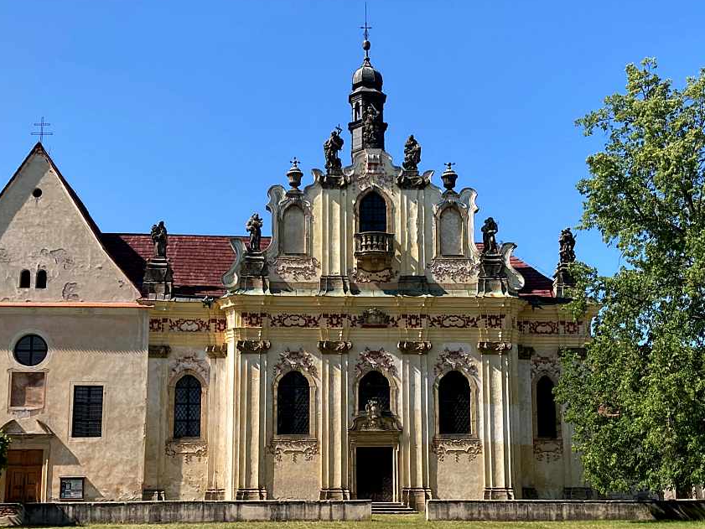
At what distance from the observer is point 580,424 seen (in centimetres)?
3429

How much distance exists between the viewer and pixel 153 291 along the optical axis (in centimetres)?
4055

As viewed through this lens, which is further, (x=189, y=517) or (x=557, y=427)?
(x=557, y=427)

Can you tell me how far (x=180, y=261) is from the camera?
4415 centimetres

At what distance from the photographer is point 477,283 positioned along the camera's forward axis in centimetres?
4050

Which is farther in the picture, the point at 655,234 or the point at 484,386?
the point at 484,386

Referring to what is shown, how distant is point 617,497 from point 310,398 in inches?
514

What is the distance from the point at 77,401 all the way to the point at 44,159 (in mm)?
10712

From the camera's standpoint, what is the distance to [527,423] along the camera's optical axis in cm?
4038

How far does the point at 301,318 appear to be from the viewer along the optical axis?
39679 mm

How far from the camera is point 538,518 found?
3103 centimetres

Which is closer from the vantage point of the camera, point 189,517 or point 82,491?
point 189,517

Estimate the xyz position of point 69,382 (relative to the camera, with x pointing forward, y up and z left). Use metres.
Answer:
(39.28, -4.77, 11.42)

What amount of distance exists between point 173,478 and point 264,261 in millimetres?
9415

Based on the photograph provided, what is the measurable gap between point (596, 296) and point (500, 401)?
314 inches

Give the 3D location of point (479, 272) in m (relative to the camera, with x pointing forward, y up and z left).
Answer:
(40.60, -0.35, -5.20)

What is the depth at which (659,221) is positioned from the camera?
31.9 metres

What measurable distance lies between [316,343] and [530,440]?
9550 millimetres

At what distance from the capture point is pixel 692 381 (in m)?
29.2

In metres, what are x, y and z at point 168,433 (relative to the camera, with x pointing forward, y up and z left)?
(39.56, -6.82, 7.46)

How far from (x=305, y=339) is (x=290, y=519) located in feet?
32.8
